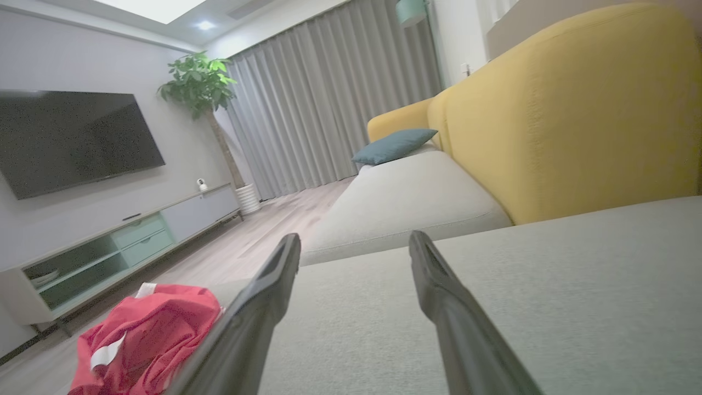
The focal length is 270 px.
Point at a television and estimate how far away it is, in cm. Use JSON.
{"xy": [77, 139], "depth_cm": 199.6}
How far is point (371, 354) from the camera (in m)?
0.272
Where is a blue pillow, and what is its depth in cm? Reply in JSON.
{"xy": [386, 150], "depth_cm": 172.6}
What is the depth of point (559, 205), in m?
0.526
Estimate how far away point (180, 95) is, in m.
3.054
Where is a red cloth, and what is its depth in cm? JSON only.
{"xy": [166, 320], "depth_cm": 36.3}
